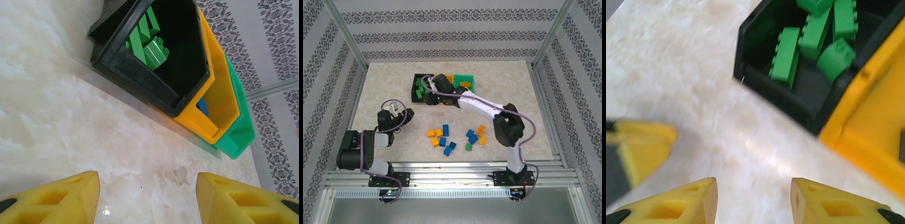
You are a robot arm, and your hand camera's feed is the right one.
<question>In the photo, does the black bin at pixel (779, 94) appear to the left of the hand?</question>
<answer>No</answer>
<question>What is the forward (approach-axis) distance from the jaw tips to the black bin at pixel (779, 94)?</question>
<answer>132 millimetres forward.</answer>
